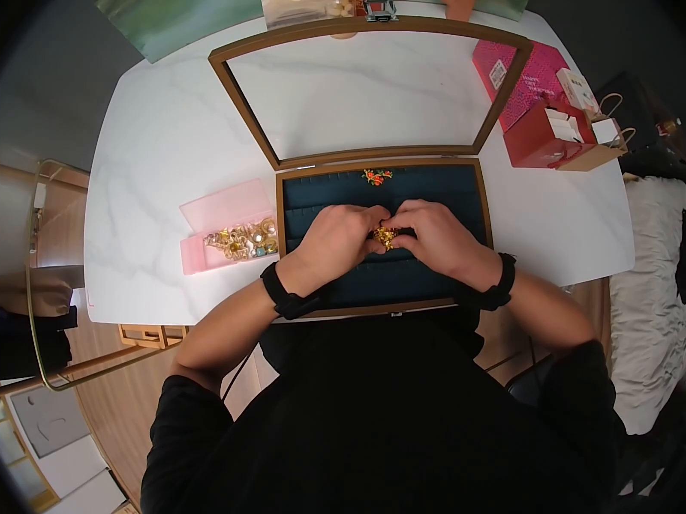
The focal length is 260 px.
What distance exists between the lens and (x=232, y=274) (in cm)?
44.8

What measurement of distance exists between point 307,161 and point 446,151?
231mm

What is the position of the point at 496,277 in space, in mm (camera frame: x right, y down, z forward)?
(192, 24, 290)

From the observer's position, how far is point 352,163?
0.414 metres

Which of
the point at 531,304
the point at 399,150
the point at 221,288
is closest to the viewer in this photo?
the point at 531,304

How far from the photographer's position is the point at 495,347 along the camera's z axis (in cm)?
103.6

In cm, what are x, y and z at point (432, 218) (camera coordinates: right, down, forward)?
(11.2, -4.9, 31.4)

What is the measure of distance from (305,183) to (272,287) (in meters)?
0.199

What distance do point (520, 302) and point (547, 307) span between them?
4.0 cm

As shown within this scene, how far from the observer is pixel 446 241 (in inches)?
12.13

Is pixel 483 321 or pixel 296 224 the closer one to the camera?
pixel 296 224

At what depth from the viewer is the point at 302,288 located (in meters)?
0.322

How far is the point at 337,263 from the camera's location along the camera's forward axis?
1.061ft

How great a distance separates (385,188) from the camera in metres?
0.414

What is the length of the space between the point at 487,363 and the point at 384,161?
1.131m

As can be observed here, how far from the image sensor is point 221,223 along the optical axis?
1.467 feet

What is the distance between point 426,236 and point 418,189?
0.403ft

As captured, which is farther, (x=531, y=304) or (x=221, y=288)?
(x=221, y=288)

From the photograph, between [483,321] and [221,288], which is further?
[483,321]

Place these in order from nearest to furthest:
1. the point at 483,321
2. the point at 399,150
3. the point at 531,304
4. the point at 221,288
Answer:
1. the point at 531,304
2. the point at 399,150
3. the point at 221,288
4. the point at 483,321

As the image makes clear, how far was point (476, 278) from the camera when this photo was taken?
0.298 m

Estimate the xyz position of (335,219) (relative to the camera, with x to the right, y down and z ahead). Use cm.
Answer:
(-1.0, -4.7, 32.6)

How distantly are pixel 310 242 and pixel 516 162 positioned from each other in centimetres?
41.2
